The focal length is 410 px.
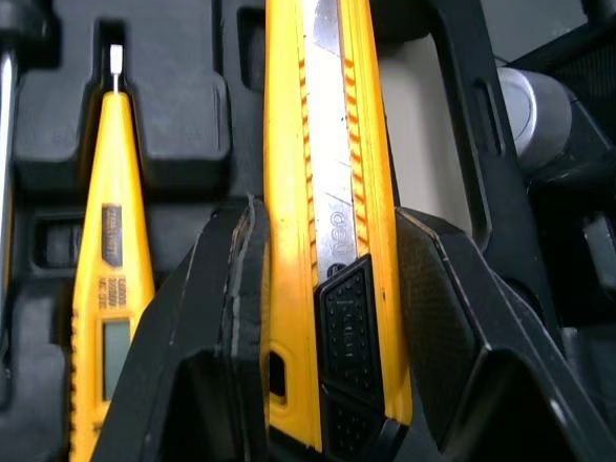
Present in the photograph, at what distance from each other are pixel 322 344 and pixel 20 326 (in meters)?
0.066

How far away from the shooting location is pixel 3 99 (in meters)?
0.099

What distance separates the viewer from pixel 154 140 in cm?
10.5

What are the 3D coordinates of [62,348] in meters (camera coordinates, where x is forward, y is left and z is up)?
(0.088, 0.054, -0.026)

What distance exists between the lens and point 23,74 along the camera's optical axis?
10.3 centimetres

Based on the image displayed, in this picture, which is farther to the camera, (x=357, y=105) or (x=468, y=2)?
(x=468, y=2)

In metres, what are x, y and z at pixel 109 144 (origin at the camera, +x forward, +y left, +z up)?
(0.101, 0.049, 0.022)

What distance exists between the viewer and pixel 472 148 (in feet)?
0.431

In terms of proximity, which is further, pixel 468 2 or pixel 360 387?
pixel 468 2

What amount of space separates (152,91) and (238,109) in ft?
0.076

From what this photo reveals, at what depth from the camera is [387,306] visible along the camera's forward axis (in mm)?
87

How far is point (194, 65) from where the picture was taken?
11.3 centimetres

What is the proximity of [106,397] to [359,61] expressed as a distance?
9.8 cm

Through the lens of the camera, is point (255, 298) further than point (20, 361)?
No

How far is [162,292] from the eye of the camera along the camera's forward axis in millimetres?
67

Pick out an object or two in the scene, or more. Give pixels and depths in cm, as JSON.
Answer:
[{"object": "knife", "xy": [330, 185], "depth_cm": 9.6}, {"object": "yellow tester screwdriver", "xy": [110, 280], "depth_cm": 9.3}]

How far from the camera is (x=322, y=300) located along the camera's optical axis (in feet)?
0.288
